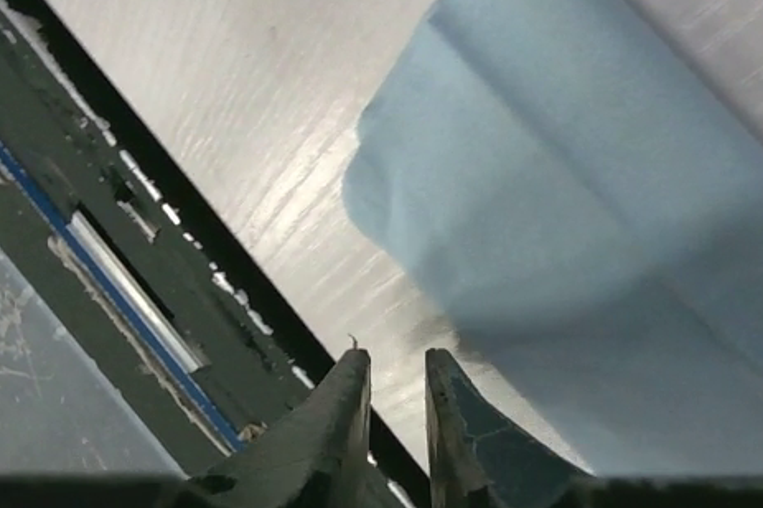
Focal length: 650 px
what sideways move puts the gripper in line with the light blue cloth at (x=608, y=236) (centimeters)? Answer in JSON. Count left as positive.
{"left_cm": -3.8}
